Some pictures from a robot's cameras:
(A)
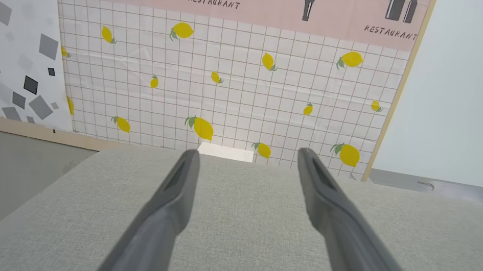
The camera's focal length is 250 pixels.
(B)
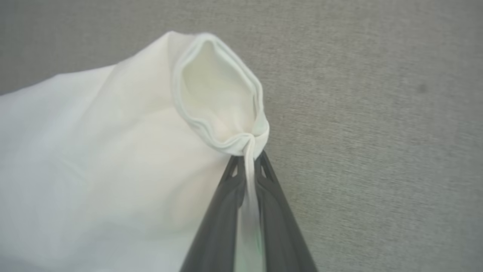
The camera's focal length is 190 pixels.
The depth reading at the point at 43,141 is 14 cm.
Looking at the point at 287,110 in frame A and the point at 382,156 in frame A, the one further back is the point at 382,156 in frame A.
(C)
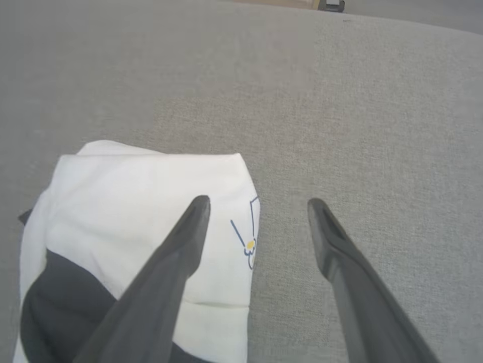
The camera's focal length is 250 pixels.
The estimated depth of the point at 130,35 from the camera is 31 cm.
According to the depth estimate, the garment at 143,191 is 18 cm from the camera.
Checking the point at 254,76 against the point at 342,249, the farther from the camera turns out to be the point at 254,76.
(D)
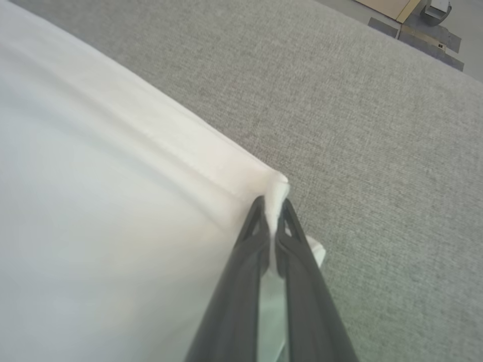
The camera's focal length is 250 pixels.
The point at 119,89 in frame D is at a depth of 12 cm.
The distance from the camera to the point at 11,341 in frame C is 21 cm.
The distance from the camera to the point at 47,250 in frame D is 11 cm.
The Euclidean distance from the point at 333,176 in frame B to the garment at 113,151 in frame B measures 16 cm.
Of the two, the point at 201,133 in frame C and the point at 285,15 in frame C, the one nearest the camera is the point at 201,133 in frame C.
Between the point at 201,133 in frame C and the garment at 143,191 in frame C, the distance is 10 cm.
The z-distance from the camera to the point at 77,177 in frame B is 14 cm.
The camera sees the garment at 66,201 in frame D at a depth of 11 cm.
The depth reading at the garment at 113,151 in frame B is 14 cm.
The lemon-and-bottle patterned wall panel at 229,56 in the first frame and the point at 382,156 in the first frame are 84 cm apart.
